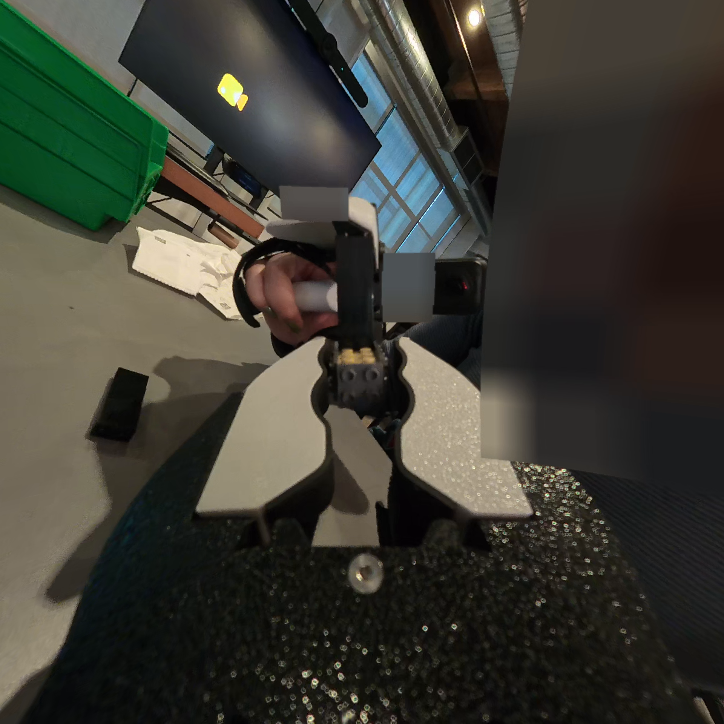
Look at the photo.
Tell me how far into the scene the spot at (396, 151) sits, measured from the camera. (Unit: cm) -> 422.1
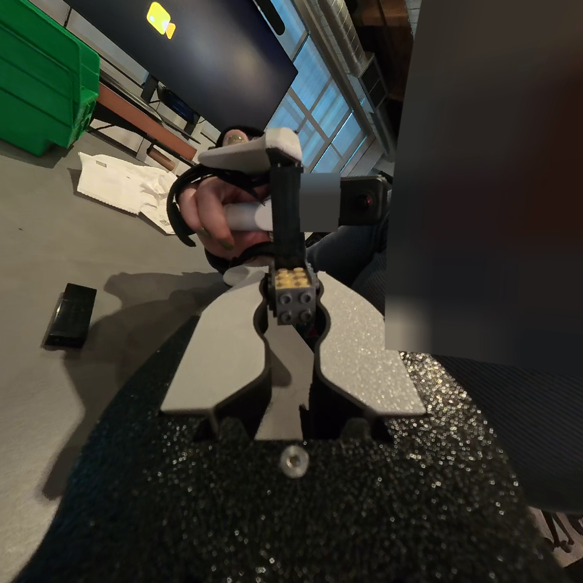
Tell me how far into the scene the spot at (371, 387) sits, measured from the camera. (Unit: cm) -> 6.9
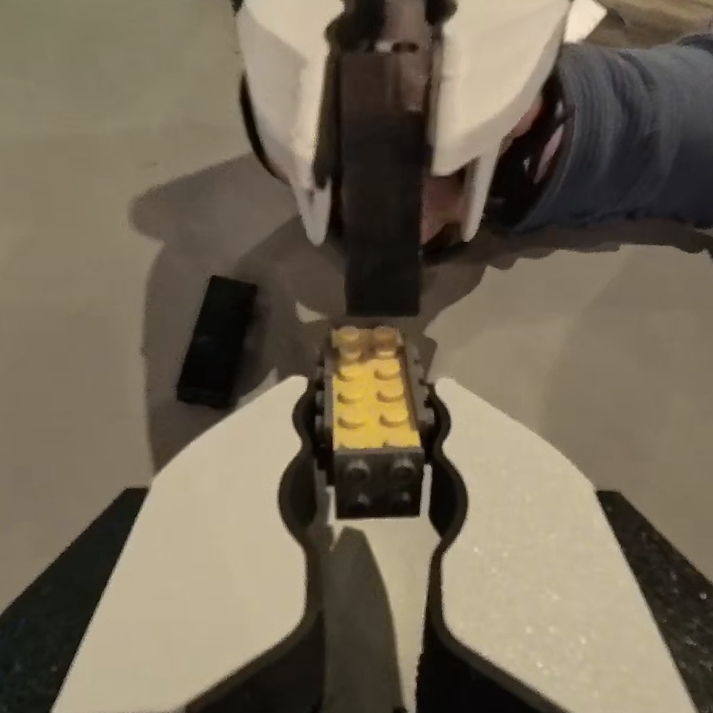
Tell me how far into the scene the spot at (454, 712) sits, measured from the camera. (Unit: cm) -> 6.9
